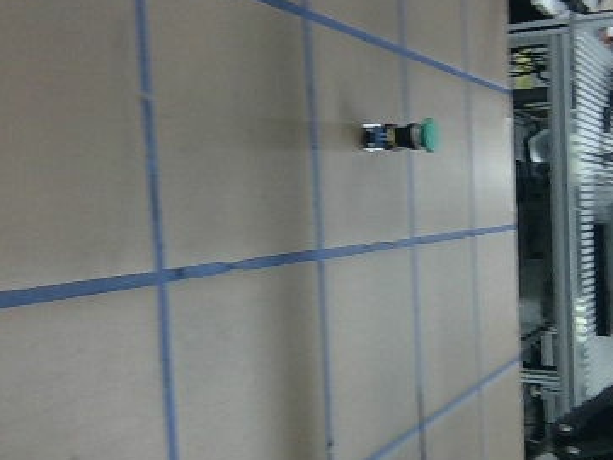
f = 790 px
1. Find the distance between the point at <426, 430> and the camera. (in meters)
Roughly 1.041 meters.
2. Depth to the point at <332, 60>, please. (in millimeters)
It's roughly 828 millimeters from the lens.
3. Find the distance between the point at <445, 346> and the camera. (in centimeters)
The camera is 109.8 centimeters from the point at <445, 346>.
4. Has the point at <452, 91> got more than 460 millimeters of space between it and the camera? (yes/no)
Yes
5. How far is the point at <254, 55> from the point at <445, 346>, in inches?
About 22.0 inches.
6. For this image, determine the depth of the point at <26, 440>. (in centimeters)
The depth is 49.1 centimeters.
